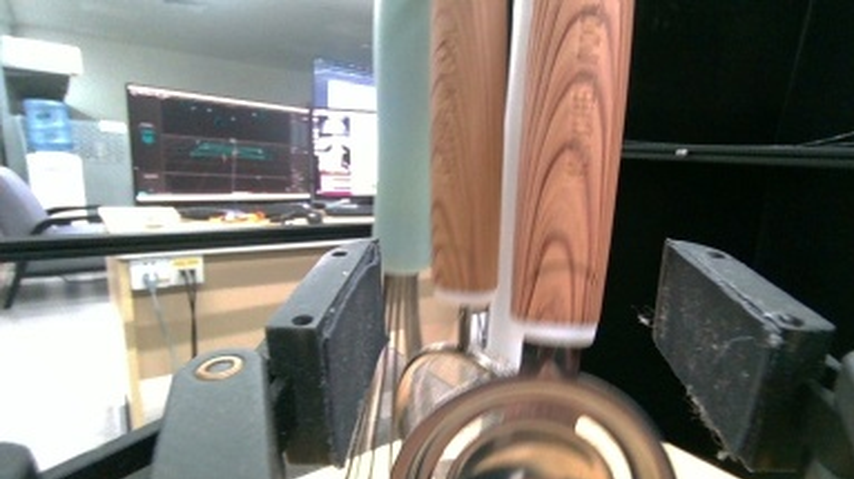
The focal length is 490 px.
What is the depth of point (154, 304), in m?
1.304
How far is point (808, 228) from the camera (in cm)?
102.7
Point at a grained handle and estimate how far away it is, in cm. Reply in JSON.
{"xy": [478, 110], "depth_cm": 12.3}
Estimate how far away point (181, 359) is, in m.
1.373
